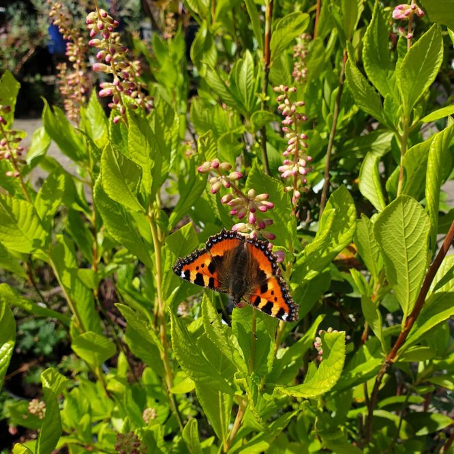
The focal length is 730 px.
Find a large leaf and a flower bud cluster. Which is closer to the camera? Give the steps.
Large leaf: pixel (403, 247), depth ~ 28.3 cm
Flower bud cluster: pixel (293, 142), depth ~ 32.1 cm
Depths: 28.3 < 32.1
Closer to the camera: large leaf
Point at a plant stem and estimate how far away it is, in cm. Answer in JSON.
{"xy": [163, 319], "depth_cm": 35.2}
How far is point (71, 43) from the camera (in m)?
0.433
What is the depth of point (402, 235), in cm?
28.1
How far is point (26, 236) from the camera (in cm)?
35.5
